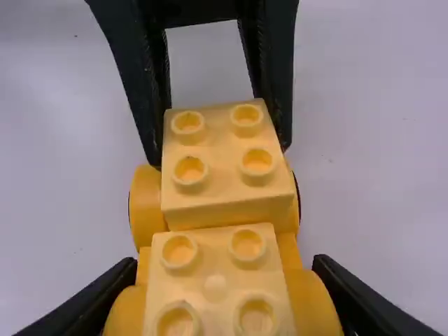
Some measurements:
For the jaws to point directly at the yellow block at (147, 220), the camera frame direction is up.
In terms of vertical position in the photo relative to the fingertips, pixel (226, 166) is further up.
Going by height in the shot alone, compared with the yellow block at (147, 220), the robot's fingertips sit lower.
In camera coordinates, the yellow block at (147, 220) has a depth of 8.7 cm.
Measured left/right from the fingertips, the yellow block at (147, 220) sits 2.5 cm left.
